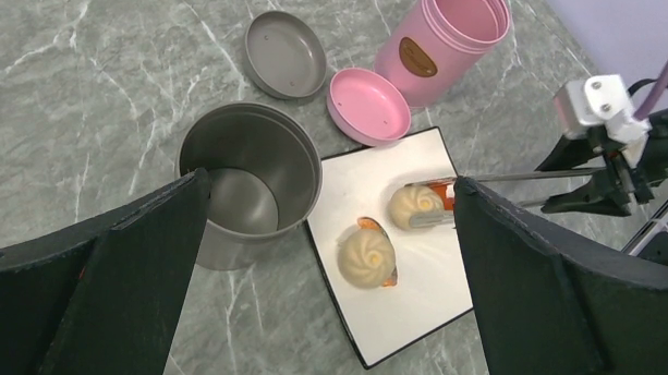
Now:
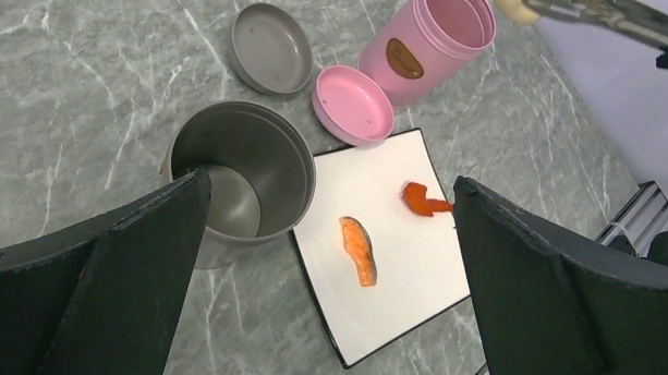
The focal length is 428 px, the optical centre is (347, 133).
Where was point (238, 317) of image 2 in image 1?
[258, 318]
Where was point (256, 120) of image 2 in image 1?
[264, 121]
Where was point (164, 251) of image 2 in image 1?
on the gripper
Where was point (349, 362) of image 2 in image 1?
[369, 362]
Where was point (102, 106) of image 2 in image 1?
[126, 116]
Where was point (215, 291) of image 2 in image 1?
[235, 292]
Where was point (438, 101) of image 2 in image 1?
[458, 100]
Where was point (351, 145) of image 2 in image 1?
[367, 146]
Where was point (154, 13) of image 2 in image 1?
[173, 27]
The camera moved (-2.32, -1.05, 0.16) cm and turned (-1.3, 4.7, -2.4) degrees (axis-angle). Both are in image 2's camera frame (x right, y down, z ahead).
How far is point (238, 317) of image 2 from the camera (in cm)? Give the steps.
Same point in image 1: (258, 318)
Lens distortion: small
Corrected for the turn = (258, 318) rotated by (1.3, -4.7, 2.4) degrees = (214, 306)
Disparity in x = 214 − 238 = -24 px
Pixels from centre = 214 − 347 = -133 px
Depth = (focal length × move right − pixels from centre × move ahead) / disparity = (428 × (-2.32) − (-133) × 0.16) / (-24) = (-992.96 − (-21.28)) / (-24) = -971.68 / (-24) = 40.5 cm
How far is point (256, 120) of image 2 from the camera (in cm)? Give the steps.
Same point in image 1: (264, 121)
Lens distortion: small
Corrected for the turn = (264, 121) rotated by (1.3, -4.7, 2.4) degrees = (228, 107)
Disparity in x = 228 − 256 = -28 px
Pixels from centre = 228 − 347 = -119 px
Depth = (focal length × move right − pixels from centre × move ahead) / disparity = (428 × (-2.32) − (-119) × 0.16) / (-28) = (-992.96 − (-19.04)) / (-28) = -973.92 / (-28) = 34.8 cm
